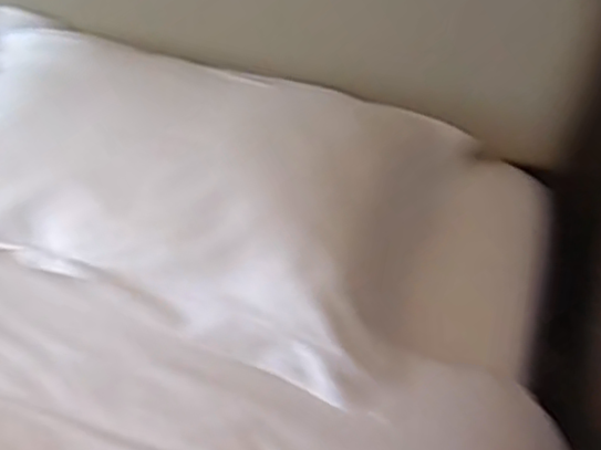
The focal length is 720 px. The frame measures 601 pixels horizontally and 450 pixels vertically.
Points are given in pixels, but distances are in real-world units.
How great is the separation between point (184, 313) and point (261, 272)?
0.114 metres

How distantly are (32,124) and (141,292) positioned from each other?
1.039 ft

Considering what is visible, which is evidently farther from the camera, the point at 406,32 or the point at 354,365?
the point at 406,32

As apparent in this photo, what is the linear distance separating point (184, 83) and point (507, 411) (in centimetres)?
59.9

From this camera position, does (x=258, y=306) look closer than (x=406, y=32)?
Yes

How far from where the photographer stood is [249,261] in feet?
2.900

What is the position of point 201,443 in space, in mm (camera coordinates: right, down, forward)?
(-112, 248, 808)

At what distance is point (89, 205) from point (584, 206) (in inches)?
30.04

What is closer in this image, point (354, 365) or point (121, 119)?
point (354, 365)

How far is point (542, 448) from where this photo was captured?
894 mm

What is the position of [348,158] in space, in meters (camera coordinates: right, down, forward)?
(0.061, -0.088, 0.965)

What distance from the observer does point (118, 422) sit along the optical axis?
2.707 ft

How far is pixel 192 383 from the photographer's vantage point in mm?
852

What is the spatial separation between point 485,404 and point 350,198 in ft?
0.989

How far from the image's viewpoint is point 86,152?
0.977m

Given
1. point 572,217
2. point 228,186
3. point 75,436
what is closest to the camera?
point 75,436

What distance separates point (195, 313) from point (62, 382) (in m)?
0.179

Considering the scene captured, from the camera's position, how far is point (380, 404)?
834 millimetres

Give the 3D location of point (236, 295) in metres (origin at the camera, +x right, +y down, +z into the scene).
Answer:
(-0.080, 0.087, 0.883)

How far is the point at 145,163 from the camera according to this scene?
942 mm

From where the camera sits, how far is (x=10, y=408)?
82.7cm

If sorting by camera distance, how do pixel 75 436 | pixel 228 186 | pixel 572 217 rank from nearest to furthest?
pixel 75 436
pixel 228 186
pixel 572 217

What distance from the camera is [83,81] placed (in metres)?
1.020
